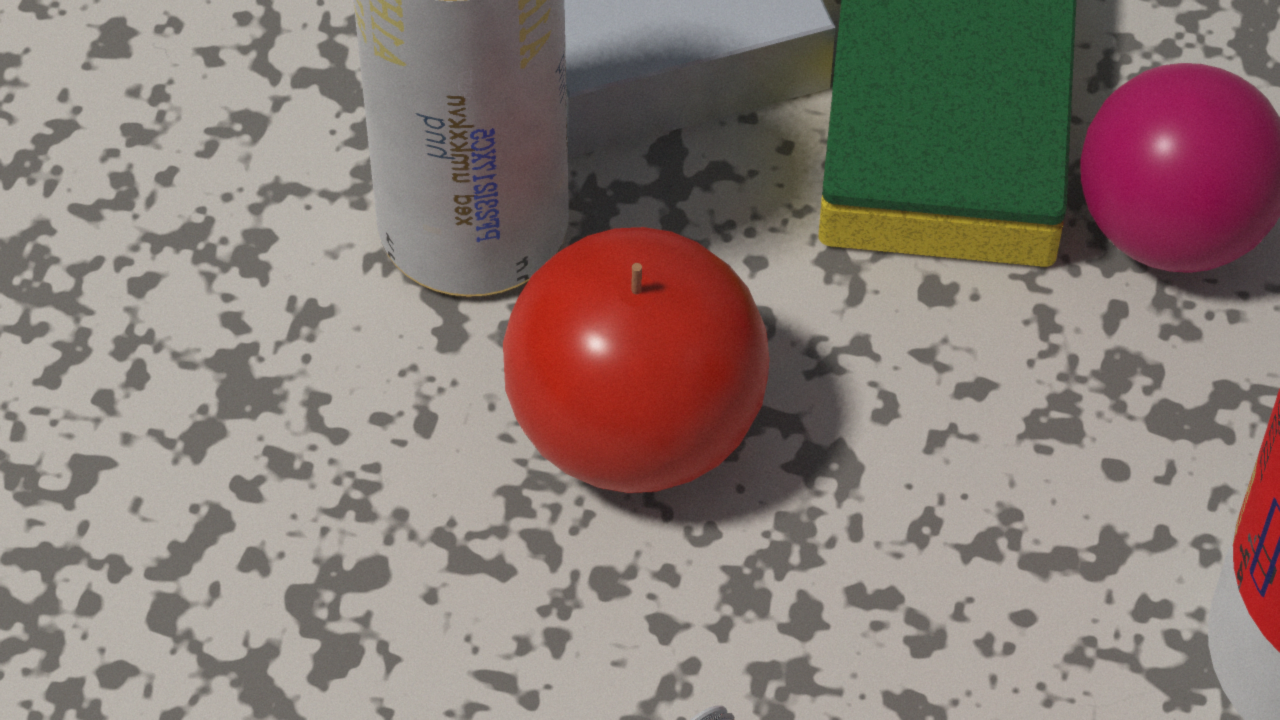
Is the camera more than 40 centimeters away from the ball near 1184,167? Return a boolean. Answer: true
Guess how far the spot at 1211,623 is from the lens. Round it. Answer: ~82 centimeters
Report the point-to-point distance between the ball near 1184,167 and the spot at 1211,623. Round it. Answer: ~12 centimeters
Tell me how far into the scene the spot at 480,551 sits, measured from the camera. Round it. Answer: ~83 centimeters
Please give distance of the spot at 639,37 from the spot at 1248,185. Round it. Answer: ~17 centimeters
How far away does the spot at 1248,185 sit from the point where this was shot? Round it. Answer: ~84 centimeters
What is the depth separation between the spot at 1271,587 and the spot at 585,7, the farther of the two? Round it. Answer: ~14 centimeters
